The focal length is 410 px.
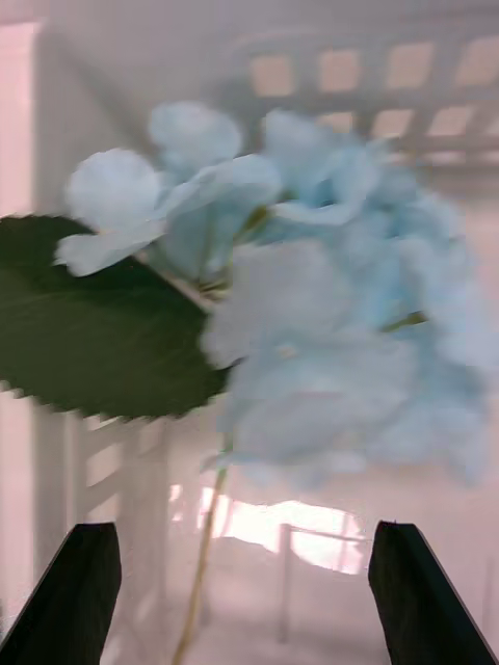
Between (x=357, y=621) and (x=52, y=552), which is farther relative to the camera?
(x=357, y=621)

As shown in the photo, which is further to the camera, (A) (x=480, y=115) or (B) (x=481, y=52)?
(A) (x=480, y=115)

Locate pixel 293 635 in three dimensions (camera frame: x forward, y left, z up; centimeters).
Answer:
(24.9, -2.9, -18.7)

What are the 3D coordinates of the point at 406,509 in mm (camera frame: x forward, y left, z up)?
(227, -90, -100)

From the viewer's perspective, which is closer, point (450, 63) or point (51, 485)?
point (450, 63)

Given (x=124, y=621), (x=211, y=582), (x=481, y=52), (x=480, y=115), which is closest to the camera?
(x=481, y=52)

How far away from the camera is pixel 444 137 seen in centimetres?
17.9

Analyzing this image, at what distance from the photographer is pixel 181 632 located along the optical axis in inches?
10.47

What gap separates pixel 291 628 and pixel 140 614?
0.302 feet

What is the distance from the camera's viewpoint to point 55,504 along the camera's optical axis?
0.17 metres

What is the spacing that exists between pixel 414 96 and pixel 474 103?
2.4cm

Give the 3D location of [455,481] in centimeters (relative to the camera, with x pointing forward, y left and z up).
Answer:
(22.1, -11.4, -8.1)

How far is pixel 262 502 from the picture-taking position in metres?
0.25

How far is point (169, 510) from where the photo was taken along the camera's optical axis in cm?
26.0

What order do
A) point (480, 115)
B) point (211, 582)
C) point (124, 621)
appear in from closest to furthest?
1. point (480, 115)
2. point (124, 621)
3. point (211, 582)

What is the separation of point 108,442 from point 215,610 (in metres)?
0.15

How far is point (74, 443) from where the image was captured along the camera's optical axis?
0.577ft

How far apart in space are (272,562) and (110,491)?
0.11m

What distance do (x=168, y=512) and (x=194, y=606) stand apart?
6.4cm

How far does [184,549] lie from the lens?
10.26 inches

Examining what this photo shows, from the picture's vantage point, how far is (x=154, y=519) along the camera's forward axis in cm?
24.8

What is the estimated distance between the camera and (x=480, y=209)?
0.20 meters

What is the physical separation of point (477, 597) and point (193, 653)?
0.18 m
